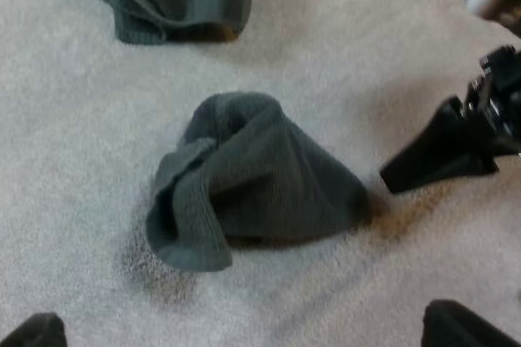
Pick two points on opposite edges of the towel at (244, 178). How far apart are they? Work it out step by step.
Physical span ≈ 11.9 cm
Edges: (218, 94), (264, 239)
Apparent span = √((264 - 218)² + (239 - 94)²) = 152 px
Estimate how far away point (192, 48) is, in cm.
58.6
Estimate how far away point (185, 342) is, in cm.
42.9
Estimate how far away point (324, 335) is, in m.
0.45
